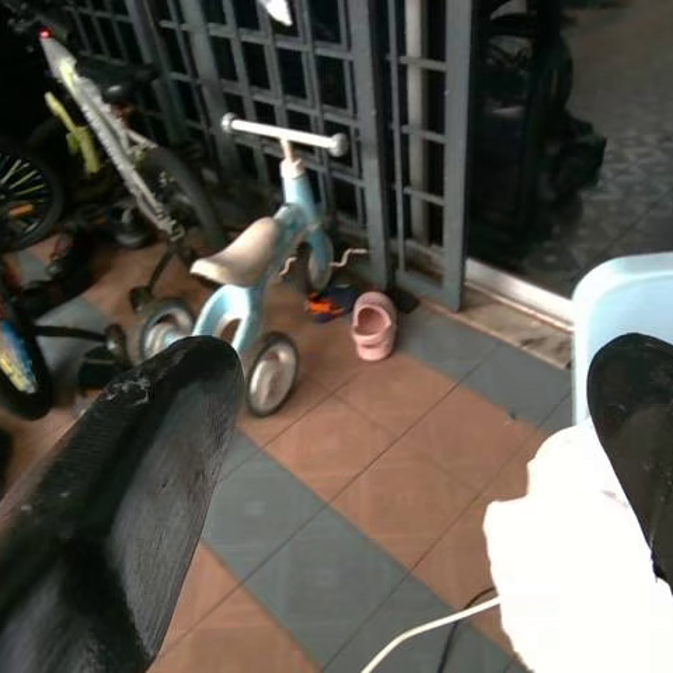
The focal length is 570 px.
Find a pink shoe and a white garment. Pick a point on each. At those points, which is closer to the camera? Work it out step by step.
Pink shoe: at (373, 325), depth ≈ 121.3 cm
White garment: at (582, 567), depth ≈ 29.5 cm
Comparison: 29.5 < 121.3
Closer to the camera: white garment
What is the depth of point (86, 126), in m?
1.511
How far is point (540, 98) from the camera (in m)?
1.058
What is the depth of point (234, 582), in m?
0.881
